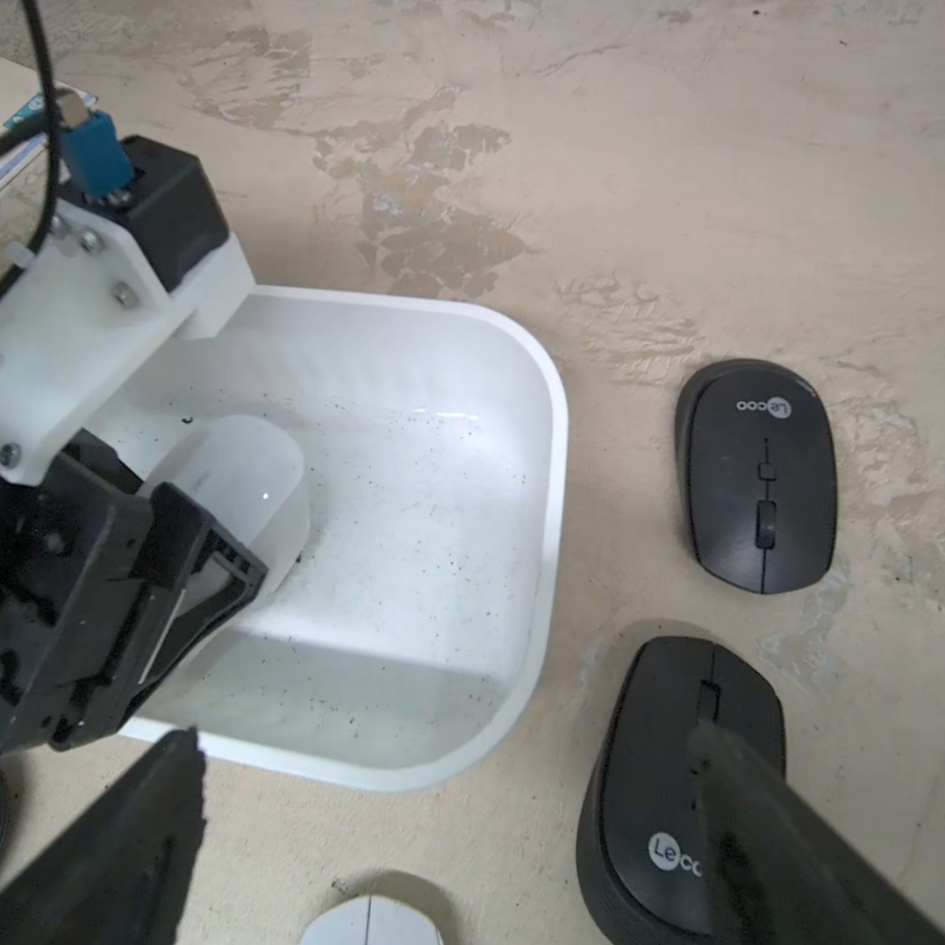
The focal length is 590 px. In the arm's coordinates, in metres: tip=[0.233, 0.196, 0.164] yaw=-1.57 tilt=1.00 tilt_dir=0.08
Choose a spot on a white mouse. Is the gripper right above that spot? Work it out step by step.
White mouse: at (372, 929)
Going straight down, the gripper lands at: (500, 789)
Offset right in the picture ≈ -0.045 m
Offset up in the picture ≈ -0.040 m
Picture right, in the arm's axes = (cos(yaw), sin(yaw)) = (cos(-1.57), sin(-1.57)) = (0.001, -1.000)
Picture up, in the arm's axes = (-sin(yaw), cos(yaw)) = (1.000, 0.001)
Move = offset right × picture right + offset up × picture up = -0.045 × (0.001, -1.000) + (-0.040) × (1.000, 0.001) = (-0.040, 0.045) m
Goal = tip + move = (0.233, 0.196) + (-0.040, 0.045) = (0.193, 0.241) m
Length of the move = √((-0.040)² + 0.045²) = 0.060 m
Lined up (within 0.02 m)? 0.060 ≥ 0.02, so no
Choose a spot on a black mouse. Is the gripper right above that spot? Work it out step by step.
Black mouse: at (752, 428)
Going straight down, the gripper lands at: (500, 789)
Offset right in the picture ≈ 0.111 m
Offset up in the picture ≈ 0.122 m
Picture right, in the arm's axes = (cos(yaw), sin(yaw)) = (cos(-1.57), sin(-1.57)) = (0.001, -1.000)
Picture up, in the arm's axes = (-sin(yaw), cos(yaw)) = (1.000, 0.001)
Move = offset right × picture right + offset up × picture up = 0.111 × (0.001, -1.000) + 0.122 × (1.000, 0.001) = (0.122, -0.111) m
Goal = tip + move = (0.233, 0.196) + (0.122, -0.111) = (0.355, 0.085) m
Length of the move = √(0.122² + (-0.111)²) = 0.165 m
Lined up (within 0.02 m)? 0.165 ≥ 0.02, so no
